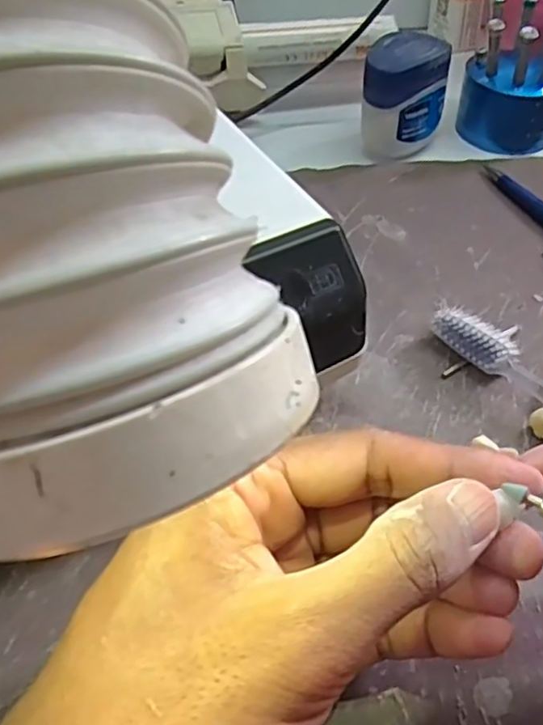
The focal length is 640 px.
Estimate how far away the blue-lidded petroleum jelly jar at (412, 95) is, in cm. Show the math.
Edges: (412, 29), (394, 159)
True size ≈ 7.2 cm
Apparent size = sqrt((412 - 394)^2 + (159 - 29)^2) = 131 px
Distance from the camera = focal length * true size / apparent size = 640 * 7.2 / 131 = 35.2 cm
